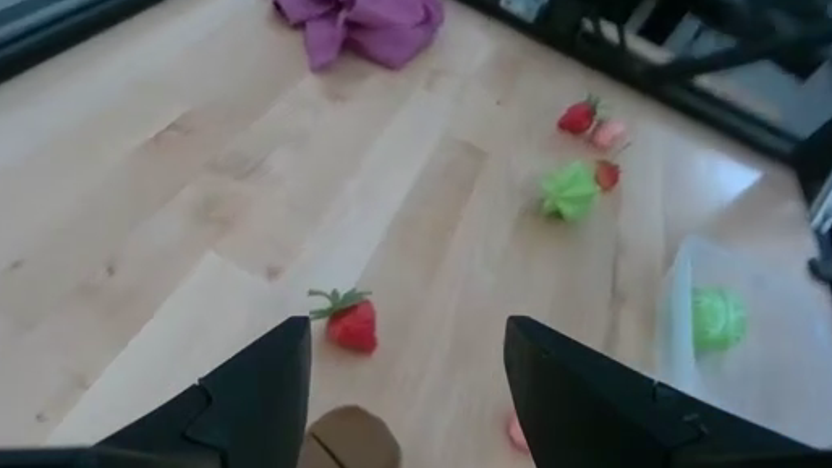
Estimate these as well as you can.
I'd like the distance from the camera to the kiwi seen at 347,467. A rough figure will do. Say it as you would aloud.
nine inches

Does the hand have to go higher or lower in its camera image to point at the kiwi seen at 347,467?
down

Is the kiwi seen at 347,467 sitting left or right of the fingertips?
left

